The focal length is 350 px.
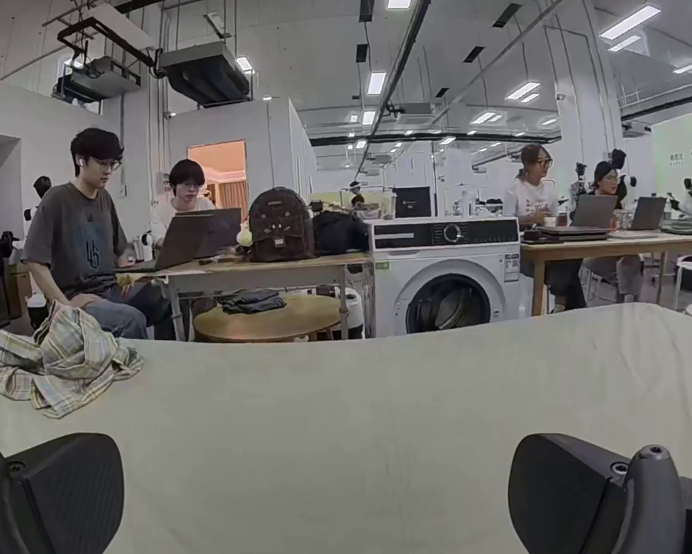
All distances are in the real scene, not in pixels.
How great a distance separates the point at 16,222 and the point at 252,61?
18.240 ft

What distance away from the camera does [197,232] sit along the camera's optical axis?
4.313 feet

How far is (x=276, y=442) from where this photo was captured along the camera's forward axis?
1.498 feet

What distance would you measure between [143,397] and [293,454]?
335 mm

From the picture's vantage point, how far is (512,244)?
1.259 metres

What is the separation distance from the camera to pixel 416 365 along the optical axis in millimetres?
708

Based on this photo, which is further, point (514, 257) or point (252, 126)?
point (252, 126)

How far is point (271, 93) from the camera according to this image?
695.0cm

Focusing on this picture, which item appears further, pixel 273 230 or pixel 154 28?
pixel 154 28

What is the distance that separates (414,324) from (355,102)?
7318mm

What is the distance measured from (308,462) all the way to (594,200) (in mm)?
1929

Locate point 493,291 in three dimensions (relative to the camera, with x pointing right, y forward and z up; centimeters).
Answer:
(57.6, 129.7, -6.0)

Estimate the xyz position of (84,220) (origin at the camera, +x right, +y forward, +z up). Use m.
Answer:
(-1.151, 1.247, 0.243)

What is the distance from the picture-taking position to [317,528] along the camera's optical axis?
0.300 m

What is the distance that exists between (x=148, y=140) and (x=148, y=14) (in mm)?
2301

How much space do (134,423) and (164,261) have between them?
831mm

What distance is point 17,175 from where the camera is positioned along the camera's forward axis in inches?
118.88

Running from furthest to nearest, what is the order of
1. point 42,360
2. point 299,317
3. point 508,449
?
1. point 299,317
2. point 42,360
3. point 508,449

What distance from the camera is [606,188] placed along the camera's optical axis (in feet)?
6.504

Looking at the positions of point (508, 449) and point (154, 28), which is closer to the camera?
point (508, 449)

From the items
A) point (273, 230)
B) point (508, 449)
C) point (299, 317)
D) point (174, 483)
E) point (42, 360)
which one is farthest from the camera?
point (299, 317)

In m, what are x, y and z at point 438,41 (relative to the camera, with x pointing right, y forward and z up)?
(2.195, 6.576, 5.222)

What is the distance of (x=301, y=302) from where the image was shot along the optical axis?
6.145 ft
